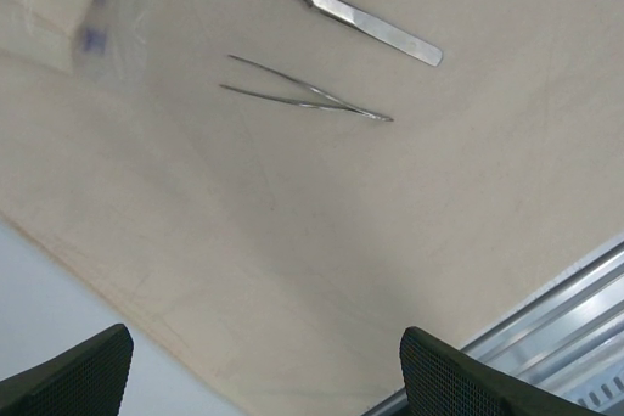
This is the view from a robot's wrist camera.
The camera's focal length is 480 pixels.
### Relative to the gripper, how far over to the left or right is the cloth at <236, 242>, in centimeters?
left 2.0

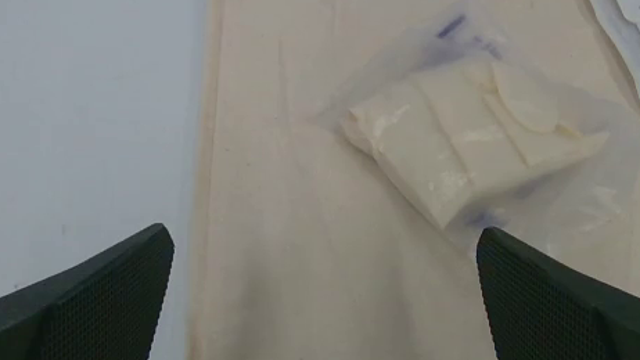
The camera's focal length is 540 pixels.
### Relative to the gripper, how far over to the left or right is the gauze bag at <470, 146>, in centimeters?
right 5.5

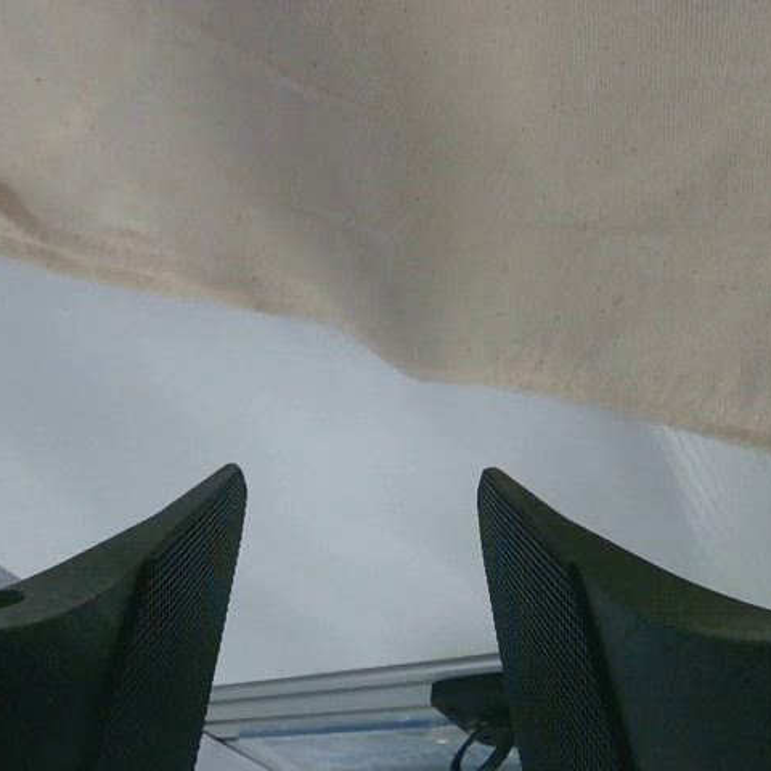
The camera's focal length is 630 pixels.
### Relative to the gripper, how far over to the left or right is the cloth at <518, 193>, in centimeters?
right 3.5

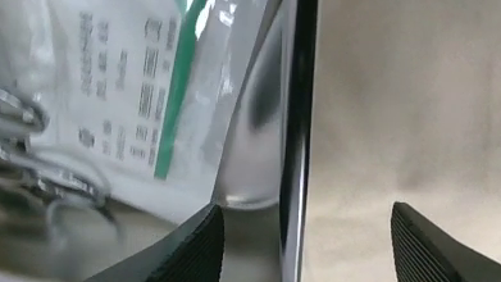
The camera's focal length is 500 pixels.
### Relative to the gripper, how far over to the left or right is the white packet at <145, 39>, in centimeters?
left 4.3

